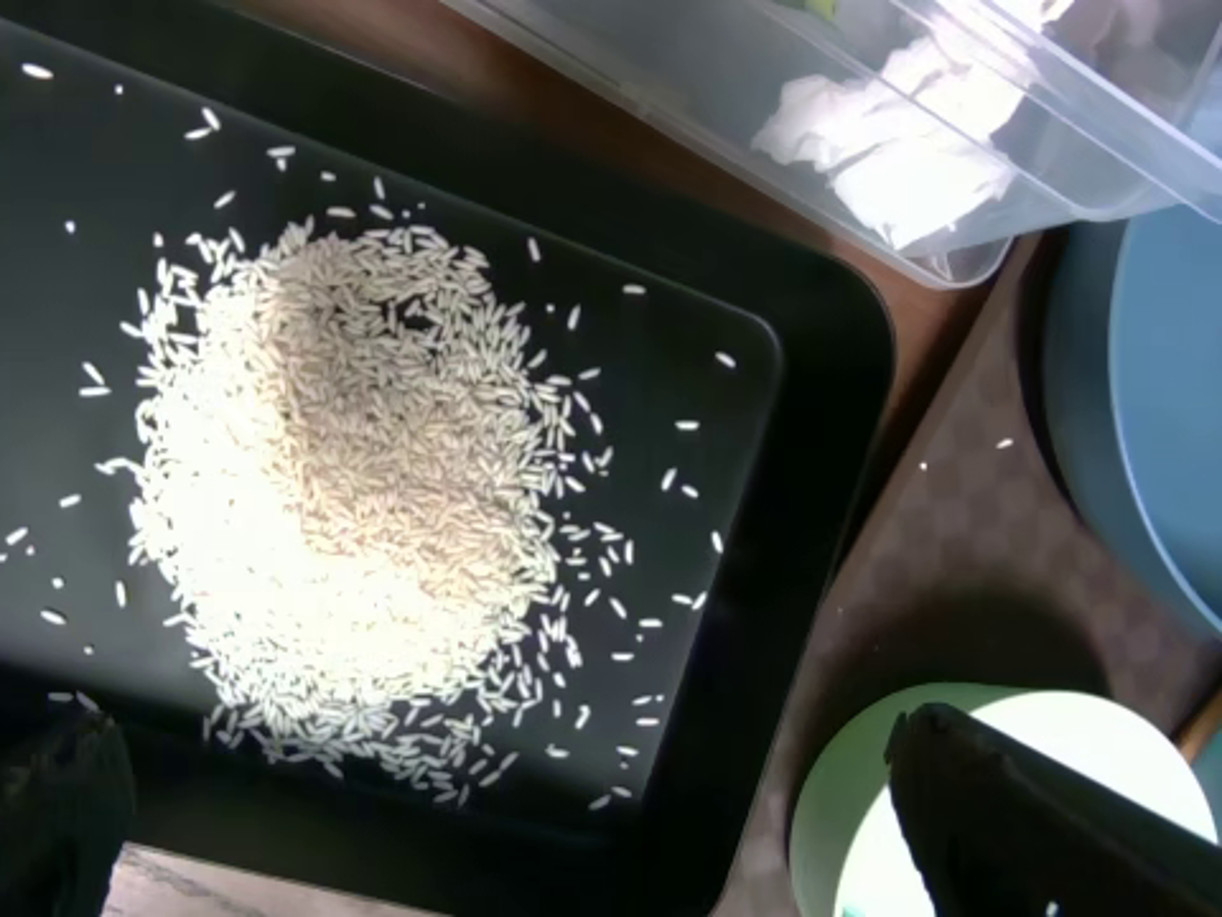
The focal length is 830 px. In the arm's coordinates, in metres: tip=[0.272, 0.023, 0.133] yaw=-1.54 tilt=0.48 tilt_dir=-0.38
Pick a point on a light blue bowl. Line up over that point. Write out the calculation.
Light blue bowl: at (1179, 309)
Spot straight below the gripper: (401, 571)
Error right in the picture ≈ 0.260 m
Error up in the picture ≈ 0.083 m
Picture right, in the arm's axes = (cos(yaw), sin(yaw)) = (cos(-1.54), sin(-1.54)) = (0.031, -1.000)
Picture up, in the arm's axes = (-sin(yaw), cos(yaw)) = (1.000, 0.031)
Move = error right * picture right + error up * picture up = 0.260 * (0.031, -1.000) + 0.083 * (1.000, 0.031) = (0.091, -0.257) m
New position = tip + move = (0.272, 0.023) + (0.091, -0.257) = (0.363, -0.234) m
Length of the move = sqrt(0.091^2 + (-0.257)^2) = 0.273 m
Lined up before the move (within 0.02 m)? 0.273 >= 0.02, so no
